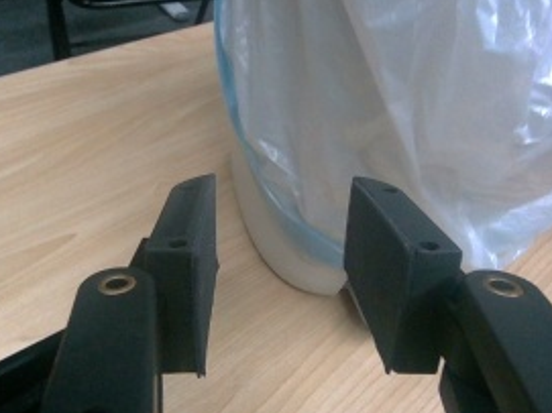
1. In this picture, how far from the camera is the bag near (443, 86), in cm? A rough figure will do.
14
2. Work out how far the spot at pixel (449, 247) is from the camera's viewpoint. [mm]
78
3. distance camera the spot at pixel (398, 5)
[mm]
130
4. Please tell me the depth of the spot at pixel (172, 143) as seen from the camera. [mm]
358
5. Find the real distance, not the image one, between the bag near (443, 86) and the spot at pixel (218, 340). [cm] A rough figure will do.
19
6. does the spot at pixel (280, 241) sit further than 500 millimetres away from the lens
No.
